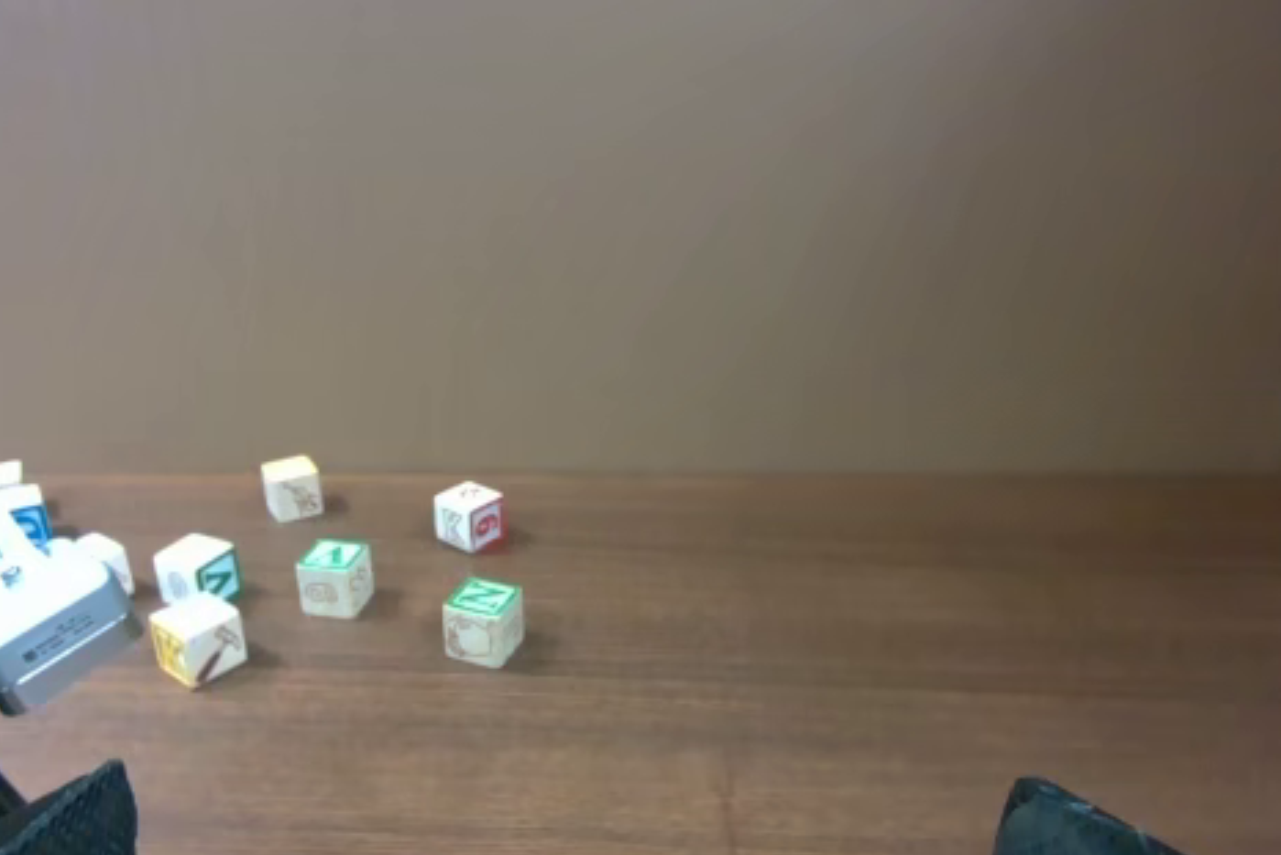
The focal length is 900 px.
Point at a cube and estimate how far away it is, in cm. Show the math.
Position in the image: (485, 606)
Endpoints: (483, 581), (483, 663)
Span in pixels = 663 - 581 = 82 px
Physical span: about 3.9 cm
Distance = focal length * physical span / span in pixels = 900 * 3.9 / 82 = 42.8 cm
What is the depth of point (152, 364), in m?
0.610
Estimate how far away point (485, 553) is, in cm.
53.3
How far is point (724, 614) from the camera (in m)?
0.473
